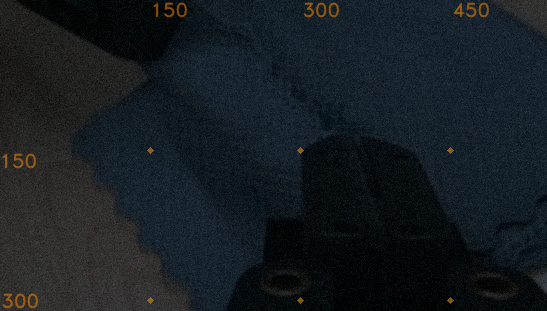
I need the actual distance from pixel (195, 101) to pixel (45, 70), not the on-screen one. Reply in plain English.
Roughly 76 mm in a straight line.
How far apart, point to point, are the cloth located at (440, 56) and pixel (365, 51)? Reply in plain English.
Around 22 mm.
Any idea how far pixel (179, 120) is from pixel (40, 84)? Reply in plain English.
Approximately 63 mm.
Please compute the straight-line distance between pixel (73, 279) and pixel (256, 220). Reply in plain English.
Around 52 mm.
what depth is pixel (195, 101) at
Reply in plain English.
I'd say 172 mm.
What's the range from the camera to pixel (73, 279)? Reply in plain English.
Roughly 164 mm.
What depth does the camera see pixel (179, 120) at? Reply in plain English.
Looks like 184 mm.
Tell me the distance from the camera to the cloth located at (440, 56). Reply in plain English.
About 169 mm.
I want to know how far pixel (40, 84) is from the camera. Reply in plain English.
Close to 215 mm.
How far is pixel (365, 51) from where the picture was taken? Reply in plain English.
Approximately 178 mm.
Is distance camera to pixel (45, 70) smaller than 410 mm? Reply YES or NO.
YES
